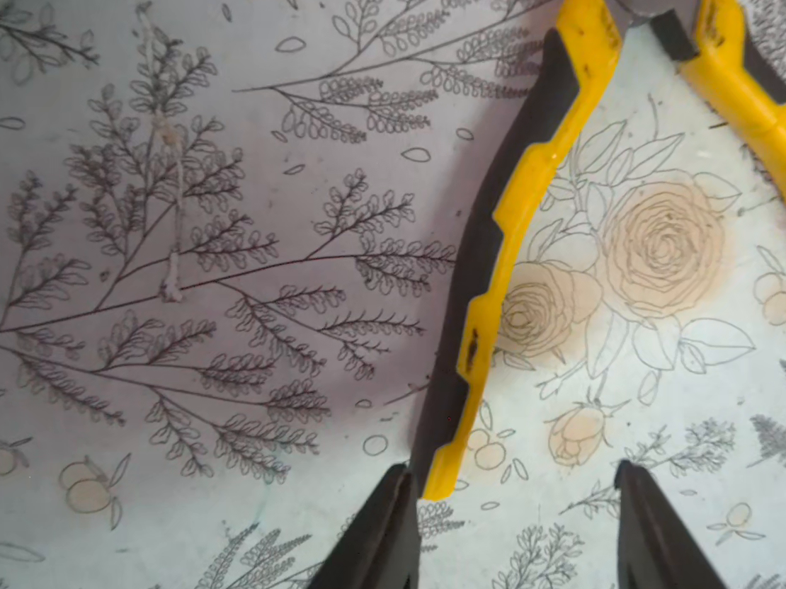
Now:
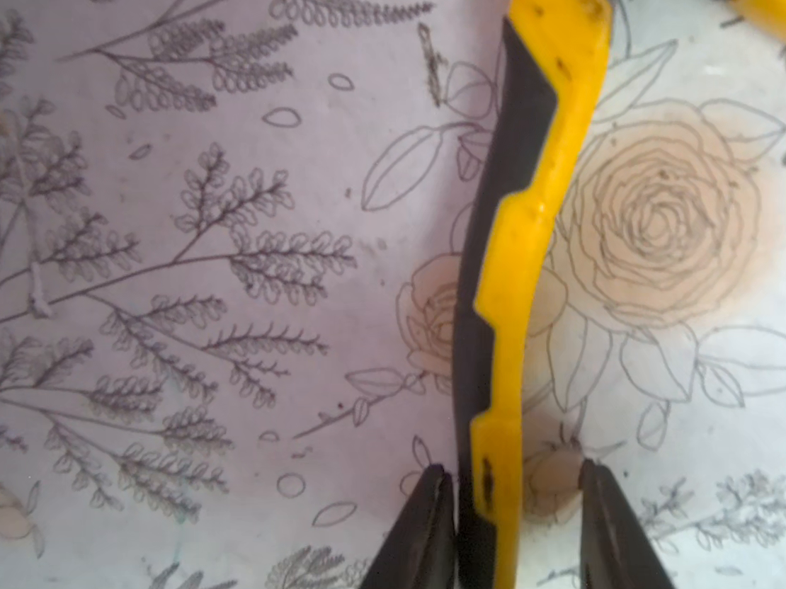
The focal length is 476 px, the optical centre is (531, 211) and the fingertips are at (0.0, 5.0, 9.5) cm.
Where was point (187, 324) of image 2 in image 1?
[308, 310]
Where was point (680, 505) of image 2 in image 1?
[661, 445]
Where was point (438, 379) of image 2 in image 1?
[506, 355]
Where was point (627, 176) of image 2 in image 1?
[647, 216]
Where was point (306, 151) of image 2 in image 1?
[431, 181]
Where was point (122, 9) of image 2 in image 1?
[301, 60]
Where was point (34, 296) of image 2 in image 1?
[166, 283]
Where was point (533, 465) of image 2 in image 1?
[566, 419]
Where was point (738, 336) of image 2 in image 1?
[705, 325]
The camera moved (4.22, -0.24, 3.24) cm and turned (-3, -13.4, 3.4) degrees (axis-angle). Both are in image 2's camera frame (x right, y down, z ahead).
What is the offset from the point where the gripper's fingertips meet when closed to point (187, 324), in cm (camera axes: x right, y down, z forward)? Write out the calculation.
In image 1: (308, 310)
Lens distortion: small
Corrected for the turn = (308, 310) rotated by (3, 13.4, -3.4) degrees = (439, 287)
Parallax in x = 439 - 187 = 252 px
Pixels from centre = 439 - 531 = -92 px
Depth = (focal length * move right - pixels from centre * move ahead) / parallax = (476 * 4.22 - (-92) * 3.24) / 252 = (2008.72 - (-298.08)) / 252 = 2306.8 / 252 = 9.2 cm
Right of the camera ≈ -6.6 cm
Down from the camera ≈ 2.0 cm
Offset = (right, down, depth) - fingertips = (-6.6, 2.0, 9.2) - (0.0, 5.0, 9.5) = (-6.6, -3.0, -0.3) cm
If I closed now, would that point be between the fingertips? no
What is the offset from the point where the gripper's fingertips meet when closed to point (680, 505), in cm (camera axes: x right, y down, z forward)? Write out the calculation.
In image 1: (661, 445)
Lens distortion: small
Corrected for the turn = (661, 445) rotated by (3, 13.4, -3.4) degrees = (801, 424)
Parallax in x = 801 - 680 = 121 px
Pixels from centre = 801 - 531 = 270 px
Depth = (focal length * move right - pixels from centre * move ahead) / parallax = (476 * 4.22 - 270 * 3.24) / 121 = (2008.72 - 874.8) / 121 = 1133.92 / 121 = 9.4 cm
Right of the camera ≈ 3.0 cm
Down from the camera ≈ 5.4 cm
Offset = (right, down, depth) - fingertips = (3.0, 5.4, 9.4) - (0.0, 5.0, 9.5) = (3.0, 0.4, -0.1) cm
If I closed now, would that point be between the fingertips? maybe
